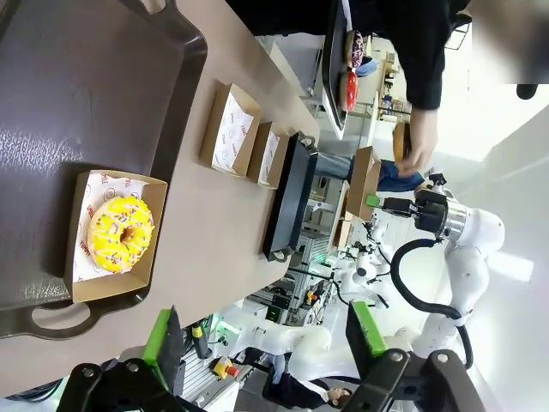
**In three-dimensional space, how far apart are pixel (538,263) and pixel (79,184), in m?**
3.163 m

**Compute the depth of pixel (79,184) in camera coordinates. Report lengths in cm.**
27.7 cm

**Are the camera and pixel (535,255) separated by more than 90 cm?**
yep

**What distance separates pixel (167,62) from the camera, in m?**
0.365 m

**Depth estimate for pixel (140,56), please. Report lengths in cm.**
31.9 cm

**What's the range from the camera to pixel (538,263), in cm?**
203.1 cm

